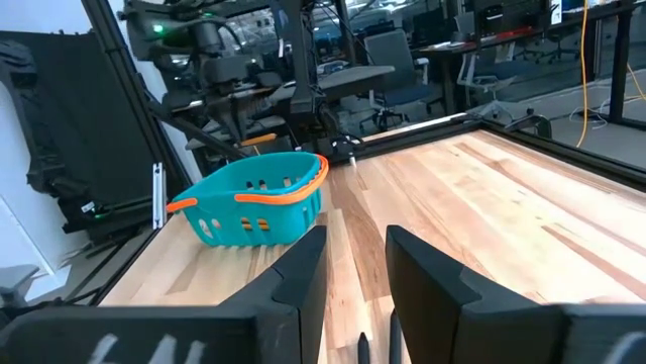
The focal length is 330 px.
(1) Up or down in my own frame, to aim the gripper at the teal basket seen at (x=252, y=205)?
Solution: down
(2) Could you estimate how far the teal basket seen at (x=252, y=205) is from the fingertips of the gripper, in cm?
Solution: 36.9 centimetres
